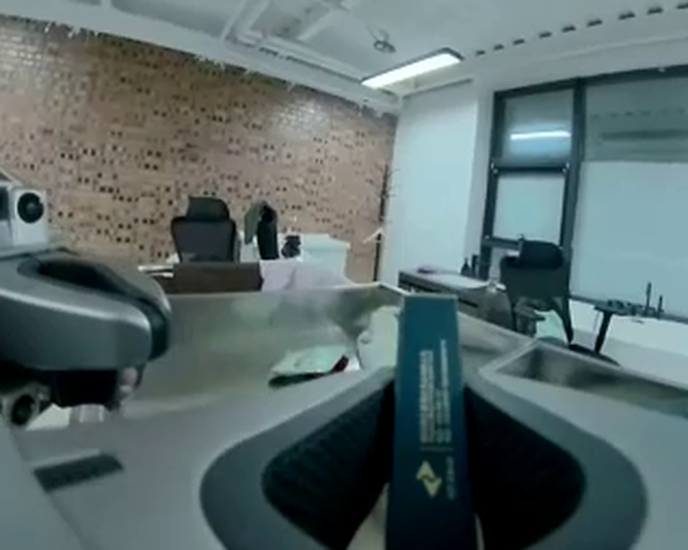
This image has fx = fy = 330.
Q1. State how much farther from the camera the spot at pixel <258, 48> is than the thin dark blue pack at <427, 438>.
A1. 294 centimeters

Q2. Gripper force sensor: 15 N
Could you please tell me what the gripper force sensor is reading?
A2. The gripper force sensor reads 15 N.

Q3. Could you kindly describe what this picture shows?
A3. A gripper with dark ridged fingers holds a slim dark blue box in front of a metal bin, in an office with a brick wall, black chairs and large windows.

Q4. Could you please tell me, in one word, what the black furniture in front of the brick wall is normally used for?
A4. Sitting

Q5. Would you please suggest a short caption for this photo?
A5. Robot gripper holding a blue box

